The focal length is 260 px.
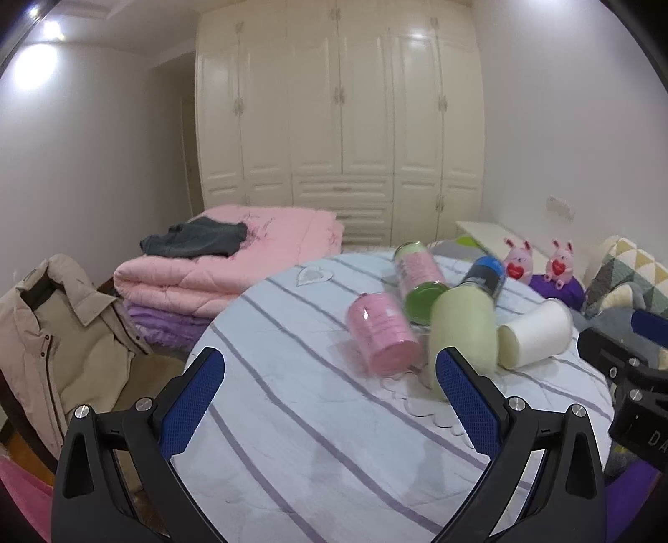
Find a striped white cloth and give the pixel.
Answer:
(292, 418)

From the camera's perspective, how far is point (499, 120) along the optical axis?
133.3 centimetres

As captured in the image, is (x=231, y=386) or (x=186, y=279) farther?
(x=186, y=279)

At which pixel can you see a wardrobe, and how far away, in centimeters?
[338, 125], 168.0 centimeters

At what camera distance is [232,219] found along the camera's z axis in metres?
1.285

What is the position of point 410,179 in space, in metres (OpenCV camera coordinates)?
(0.629, -0.735, 1.824)

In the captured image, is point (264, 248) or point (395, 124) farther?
point (395, 124)

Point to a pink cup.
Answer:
(382, 330)

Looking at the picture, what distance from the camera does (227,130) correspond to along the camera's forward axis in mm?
1716

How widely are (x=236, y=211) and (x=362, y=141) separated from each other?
1044 mm

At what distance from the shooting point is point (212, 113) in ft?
5.389

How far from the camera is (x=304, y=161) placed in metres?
1.817

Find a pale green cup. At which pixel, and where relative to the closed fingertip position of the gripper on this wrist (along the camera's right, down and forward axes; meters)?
(464, 334), offset (0.120, 0.018, 0.071)

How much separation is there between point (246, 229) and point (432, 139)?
1.530m

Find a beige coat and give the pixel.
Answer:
(54,343)

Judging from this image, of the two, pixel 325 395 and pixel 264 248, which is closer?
pixel 325 395

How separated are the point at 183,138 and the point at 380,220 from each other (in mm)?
3007

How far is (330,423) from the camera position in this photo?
19.4 centimetres

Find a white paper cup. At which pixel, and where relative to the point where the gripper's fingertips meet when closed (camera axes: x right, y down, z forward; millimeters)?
[537,332], offset (222, 27, 71)

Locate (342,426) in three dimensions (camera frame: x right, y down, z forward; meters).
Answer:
(0.011, 0.128, 0.191)

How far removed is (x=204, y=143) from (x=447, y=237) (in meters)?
2.191

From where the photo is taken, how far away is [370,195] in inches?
75.00

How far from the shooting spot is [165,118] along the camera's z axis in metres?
2.349
